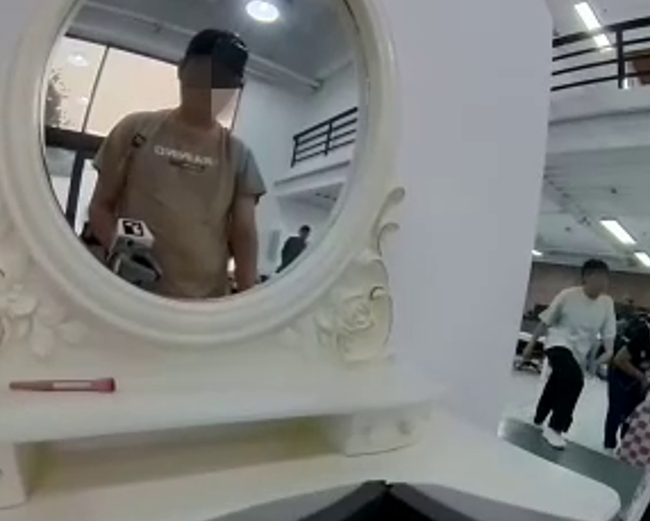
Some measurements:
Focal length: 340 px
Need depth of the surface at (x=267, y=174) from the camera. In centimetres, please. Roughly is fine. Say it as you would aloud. Fifty-four centimetres
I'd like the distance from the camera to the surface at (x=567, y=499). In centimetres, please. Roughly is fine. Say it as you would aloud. Thirty-three centimetres
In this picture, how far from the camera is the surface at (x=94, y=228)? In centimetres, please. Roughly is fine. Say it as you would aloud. Forty-one centimetres
